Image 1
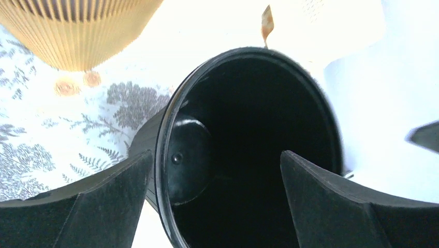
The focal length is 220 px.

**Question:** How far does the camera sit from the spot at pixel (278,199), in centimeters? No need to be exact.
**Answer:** 34

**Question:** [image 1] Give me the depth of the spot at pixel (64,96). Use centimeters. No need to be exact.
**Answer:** 36

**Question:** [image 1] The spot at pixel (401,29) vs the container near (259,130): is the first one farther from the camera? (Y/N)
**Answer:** Y

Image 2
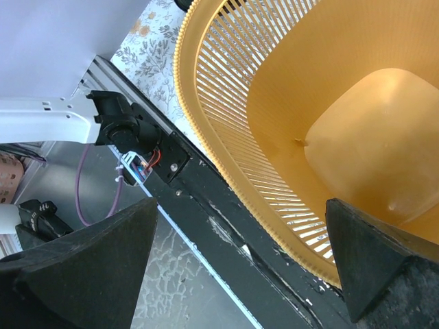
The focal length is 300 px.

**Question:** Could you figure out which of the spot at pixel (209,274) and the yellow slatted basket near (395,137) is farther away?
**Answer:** spot at pixel (209,274)

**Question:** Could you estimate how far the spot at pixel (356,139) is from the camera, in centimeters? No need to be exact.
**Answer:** 42

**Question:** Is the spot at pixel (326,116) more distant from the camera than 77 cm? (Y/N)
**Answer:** N

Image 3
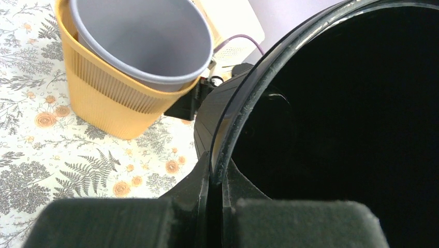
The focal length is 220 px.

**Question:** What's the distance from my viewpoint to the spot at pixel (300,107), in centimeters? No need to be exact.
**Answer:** 26

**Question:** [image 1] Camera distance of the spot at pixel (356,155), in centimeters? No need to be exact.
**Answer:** 77

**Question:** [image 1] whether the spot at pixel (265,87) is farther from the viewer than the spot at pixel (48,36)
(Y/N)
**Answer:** Y

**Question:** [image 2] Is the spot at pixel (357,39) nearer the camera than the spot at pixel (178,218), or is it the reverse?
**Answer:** spot at pixel (357,39)

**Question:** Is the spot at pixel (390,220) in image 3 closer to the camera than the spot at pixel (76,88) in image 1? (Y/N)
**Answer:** Y

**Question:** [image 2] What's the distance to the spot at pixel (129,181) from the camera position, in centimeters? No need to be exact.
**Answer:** 63

